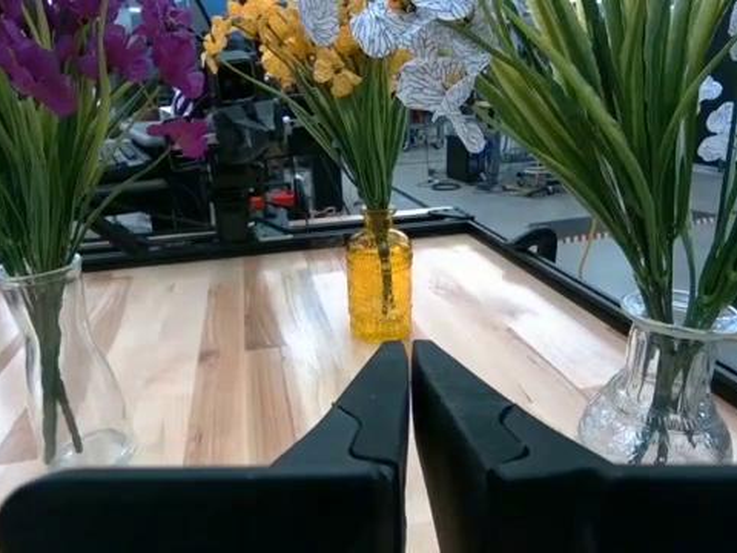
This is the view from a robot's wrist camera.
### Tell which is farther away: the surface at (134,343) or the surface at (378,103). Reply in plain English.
the surface at (134,343)

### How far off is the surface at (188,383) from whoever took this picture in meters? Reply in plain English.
Roughly 0.472 meters.

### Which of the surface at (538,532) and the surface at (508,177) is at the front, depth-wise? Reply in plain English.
Closer: the surface at (538,532)

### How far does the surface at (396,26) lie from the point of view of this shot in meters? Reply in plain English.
It's roughly 0.160 meters from the lens.

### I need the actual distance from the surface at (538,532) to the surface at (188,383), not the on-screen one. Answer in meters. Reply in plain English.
Estimated: 0.473 meters.

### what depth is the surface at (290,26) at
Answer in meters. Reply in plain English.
The camera is 0.423 meters from the surface at (290,26).

